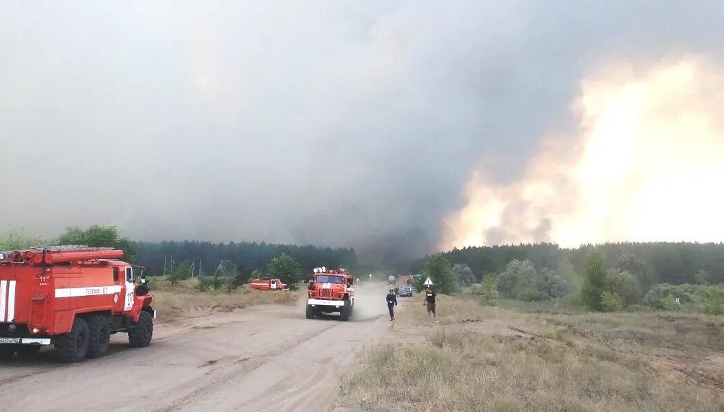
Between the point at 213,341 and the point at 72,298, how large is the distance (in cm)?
648

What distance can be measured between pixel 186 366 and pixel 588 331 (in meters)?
28.4

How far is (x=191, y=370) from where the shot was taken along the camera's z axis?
14.7 m

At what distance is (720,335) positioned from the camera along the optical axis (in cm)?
3888

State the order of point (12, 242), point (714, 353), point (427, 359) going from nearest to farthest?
point (427, 359), point (714, 353), point (12, 242)

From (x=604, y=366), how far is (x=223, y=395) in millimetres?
13544

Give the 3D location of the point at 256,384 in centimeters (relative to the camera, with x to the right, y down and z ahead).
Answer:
(-250, 424, 1294)

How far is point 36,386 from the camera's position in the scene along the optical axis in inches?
477

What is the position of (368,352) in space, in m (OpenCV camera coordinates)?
(0.21, 4.77, 17.61)

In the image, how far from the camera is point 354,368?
1493cm

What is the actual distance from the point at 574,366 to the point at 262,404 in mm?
10495

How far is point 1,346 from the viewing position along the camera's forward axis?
50.9 ft

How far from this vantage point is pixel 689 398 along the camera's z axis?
1504cm

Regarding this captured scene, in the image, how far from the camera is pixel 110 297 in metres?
17.7

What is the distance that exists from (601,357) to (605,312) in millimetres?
43230

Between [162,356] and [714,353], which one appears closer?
[162,356]

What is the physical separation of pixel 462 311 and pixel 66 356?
28.2 m

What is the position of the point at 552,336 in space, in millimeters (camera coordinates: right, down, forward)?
(9712, 6638, 27396)

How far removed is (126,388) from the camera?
1205 cm

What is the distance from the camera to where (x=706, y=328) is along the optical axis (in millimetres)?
41426

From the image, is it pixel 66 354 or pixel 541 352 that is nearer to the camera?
pixel 66 354

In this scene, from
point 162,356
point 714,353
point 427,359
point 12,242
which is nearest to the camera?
point 427,359

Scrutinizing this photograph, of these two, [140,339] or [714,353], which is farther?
[714,353]
